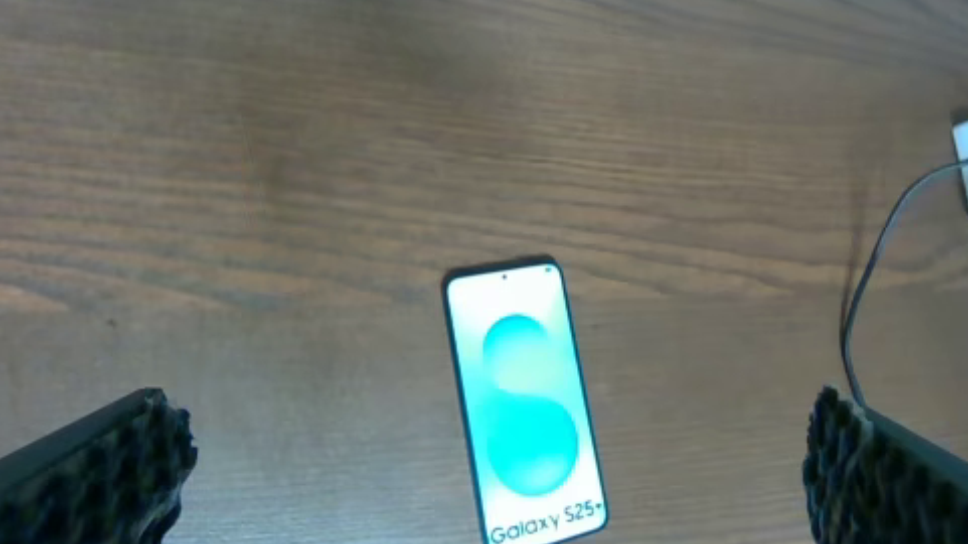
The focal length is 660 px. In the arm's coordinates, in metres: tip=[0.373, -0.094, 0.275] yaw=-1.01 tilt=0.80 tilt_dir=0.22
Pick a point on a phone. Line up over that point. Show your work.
Phone: pixel (528, 424)
Going straight down, the gripper lands at: (326, 407)
Error right in the picture ≈ 0.113 m
Error up in the picture ≈ -0.008 m
Picture right, in the arm's axes = (cos(yaw), sin(yaw)) = (cos(-1.01), sin(-1.01)) = (0.532, -0.847)
Picture up, in the arm's axes = (-sin(yaw), cos(yaw)) = (0.847, 0.532)
Move = error right × picture right + error up × picture up = 0.113 × (0.532, -0.847) + (-0.008) × (0.847, 0.532) = (0.053, -0.100) m
Goal = tip + move = (0.373, -0.094) + (0.053, -0.100) = (0.426, -0.194) m
Distance to move = √(0.053² + (-0.100)²) = 0.113 m
Lined up to begin with (within 0.02 m)? 0.113 ≥ 0.02, so no
